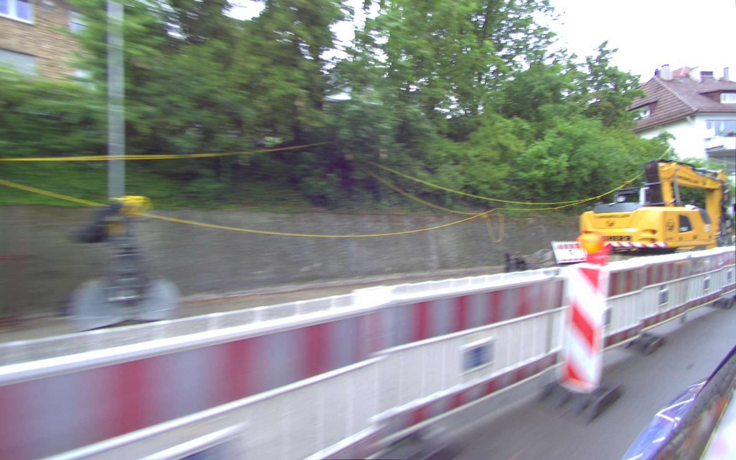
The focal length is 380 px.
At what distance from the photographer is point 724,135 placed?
28268 millimetres

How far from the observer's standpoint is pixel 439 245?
14.0m

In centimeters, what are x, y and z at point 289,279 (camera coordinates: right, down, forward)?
(-201, 142, 1040)

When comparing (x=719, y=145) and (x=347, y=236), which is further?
(x=719, y=145)

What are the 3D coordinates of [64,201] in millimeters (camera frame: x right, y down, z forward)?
(-6031, -476, 7691)

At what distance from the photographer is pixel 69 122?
7730 mm

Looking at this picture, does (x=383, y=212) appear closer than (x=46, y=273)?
No

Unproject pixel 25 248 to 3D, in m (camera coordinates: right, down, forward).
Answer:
(-6.35, 0.42, 7.16)

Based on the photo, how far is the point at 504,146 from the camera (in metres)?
16.1

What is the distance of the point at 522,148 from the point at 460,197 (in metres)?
5.30

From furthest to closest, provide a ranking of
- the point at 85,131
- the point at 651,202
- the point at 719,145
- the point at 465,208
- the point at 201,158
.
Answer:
the point at 719,145
the point at 465,208
the point at 651,202
the point at 201,158
the point at 85,131

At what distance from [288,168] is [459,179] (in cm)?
699

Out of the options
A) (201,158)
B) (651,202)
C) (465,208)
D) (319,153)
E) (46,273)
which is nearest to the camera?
(46,273)

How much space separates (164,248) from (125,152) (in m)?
2.33

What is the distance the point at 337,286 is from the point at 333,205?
2.54 m

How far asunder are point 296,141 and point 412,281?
5.69 m

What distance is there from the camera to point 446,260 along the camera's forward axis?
14019mm

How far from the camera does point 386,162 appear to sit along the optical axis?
41.7 ft

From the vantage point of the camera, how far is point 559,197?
60.0ft

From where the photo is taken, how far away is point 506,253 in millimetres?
14849

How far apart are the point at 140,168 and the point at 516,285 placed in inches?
423

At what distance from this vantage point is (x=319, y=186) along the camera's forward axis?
1138 centimetres

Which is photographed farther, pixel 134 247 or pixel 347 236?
pixel 347 236
